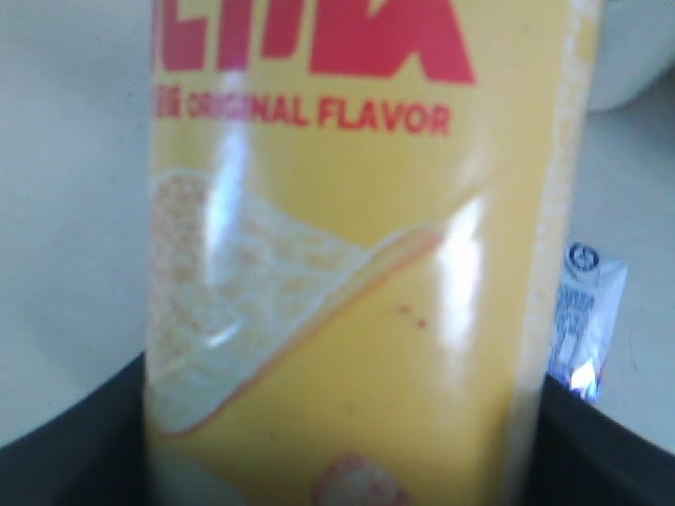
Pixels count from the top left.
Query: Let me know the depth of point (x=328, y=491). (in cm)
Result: 6.1
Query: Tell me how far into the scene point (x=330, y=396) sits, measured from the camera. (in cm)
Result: 6.1
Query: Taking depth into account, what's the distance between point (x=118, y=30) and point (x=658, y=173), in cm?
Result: 37.2
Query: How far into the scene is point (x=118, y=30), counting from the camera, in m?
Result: 0.374
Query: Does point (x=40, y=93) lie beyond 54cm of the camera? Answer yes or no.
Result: No.
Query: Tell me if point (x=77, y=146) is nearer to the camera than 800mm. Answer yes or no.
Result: Yes.
